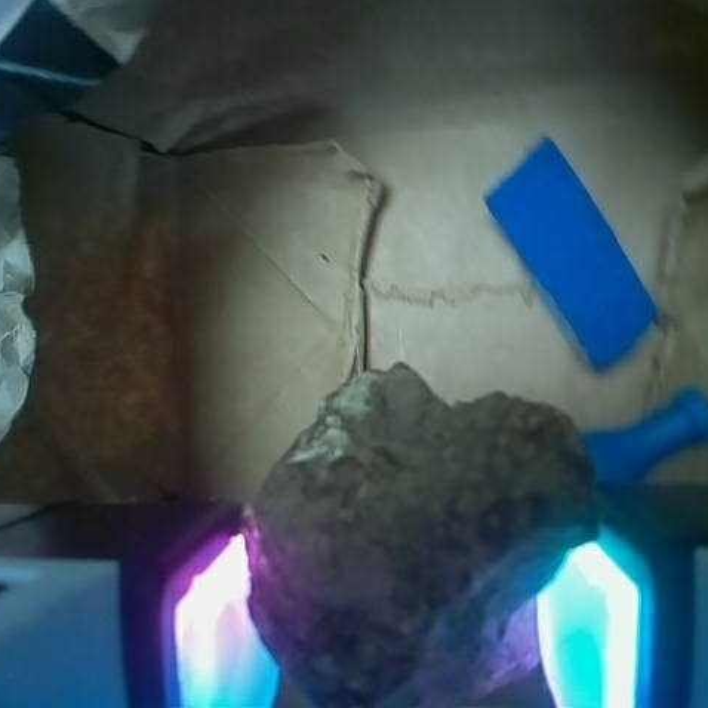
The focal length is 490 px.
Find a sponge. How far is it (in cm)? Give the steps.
Position in the image: (590, 285)
Edge pixels: (518, 167), (629, 349)
Apparent span = sqrt((629 - 518)^2 + (349 - 167)^2) = 213 px
Physical span ≈ 7.1 cm
Distance = focal length * physical span / apparent span = 490 * 7.1 / 213 = 16.3 cm
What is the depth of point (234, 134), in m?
0.196
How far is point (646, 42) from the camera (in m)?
0.150
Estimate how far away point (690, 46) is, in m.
0.146
